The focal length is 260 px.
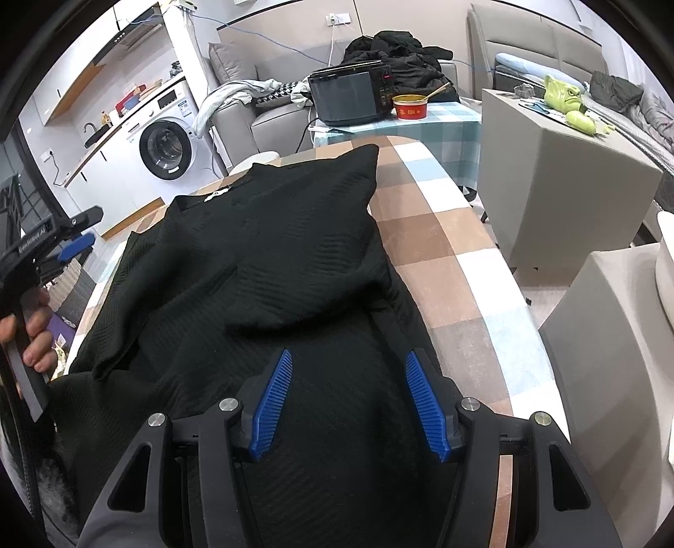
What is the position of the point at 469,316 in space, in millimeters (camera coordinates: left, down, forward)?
(-102, 21, 200)

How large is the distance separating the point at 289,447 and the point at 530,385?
18.4 cm

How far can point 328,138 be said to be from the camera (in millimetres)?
799

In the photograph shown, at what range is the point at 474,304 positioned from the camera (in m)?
0.20

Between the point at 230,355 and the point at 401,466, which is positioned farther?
the point at 230,355

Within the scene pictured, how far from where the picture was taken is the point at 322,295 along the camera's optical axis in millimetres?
201

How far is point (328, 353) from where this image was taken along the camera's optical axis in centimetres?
18.9

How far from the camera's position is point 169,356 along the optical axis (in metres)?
0.22

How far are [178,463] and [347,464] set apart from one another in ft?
0.37

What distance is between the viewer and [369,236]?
0.24 m

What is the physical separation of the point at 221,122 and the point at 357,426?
178.1 cm

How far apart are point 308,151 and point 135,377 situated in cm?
50.5

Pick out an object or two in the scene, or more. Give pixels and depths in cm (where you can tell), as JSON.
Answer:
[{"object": "side table", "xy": [454, 122], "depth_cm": 72.6}, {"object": "grey cabinet", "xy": [560, 181]}, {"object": "red bowl", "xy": [410, 107], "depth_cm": 72.5}, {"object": "black cooker", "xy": [350, 99], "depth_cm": 73.2}]

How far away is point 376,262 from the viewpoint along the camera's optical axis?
0.21 metres

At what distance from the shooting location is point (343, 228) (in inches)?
10.04

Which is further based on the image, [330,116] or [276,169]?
[330,116]

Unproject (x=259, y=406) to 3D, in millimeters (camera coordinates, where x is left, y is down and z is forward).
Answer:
(29, 38, 76)

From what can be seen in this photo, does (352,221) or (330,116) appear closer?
(352,221)
